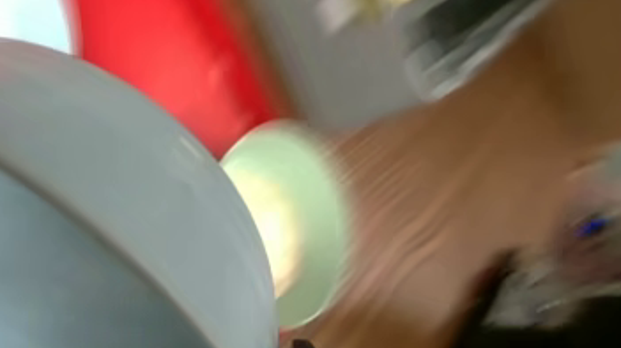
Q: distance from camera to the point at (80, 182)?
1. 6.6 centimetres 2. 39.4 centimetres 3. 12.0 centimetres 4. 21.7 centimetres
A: 1.
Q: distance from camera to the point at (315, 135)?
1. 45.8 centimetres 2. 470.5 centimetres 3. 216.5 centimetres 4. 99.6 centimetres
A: 1.
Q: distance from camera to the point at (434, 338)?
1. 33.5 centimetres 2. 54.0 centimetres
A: 2.
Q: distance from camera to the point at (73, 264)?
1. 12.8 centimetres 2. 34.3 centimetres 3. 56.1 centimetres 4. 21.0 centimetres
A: 1.
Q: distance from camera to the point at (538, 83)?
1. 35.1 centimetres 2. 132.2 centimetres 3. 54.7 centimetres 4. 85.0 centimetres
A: 4.
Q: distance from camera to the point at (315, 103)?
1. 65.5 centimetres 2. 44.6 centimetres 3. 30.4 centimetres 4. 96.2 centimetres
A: 2.
